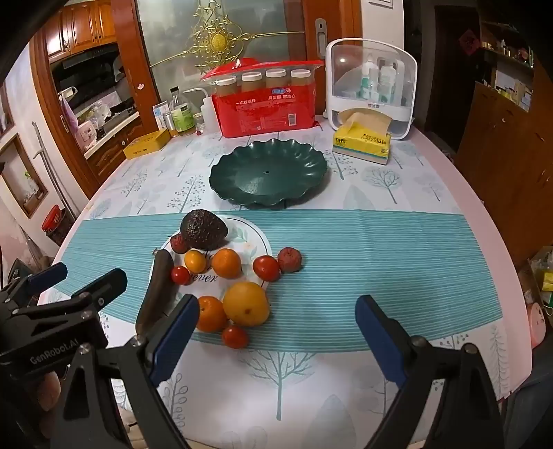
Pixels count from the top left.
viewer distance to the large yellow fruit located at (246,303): 21.5 centimeters
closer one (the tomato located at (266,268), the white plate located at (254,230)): the tomato
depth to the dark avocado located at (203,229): 29.0 centimeters
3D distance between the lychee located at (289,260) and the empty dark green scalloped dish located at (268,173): 22.9 centimeters
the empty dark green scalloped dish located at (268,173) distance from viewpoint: 42.5 centimeters
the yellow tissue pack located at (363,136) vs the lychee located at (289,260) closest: the lychee
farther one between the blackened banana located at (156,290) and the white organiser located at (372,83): the white organiser
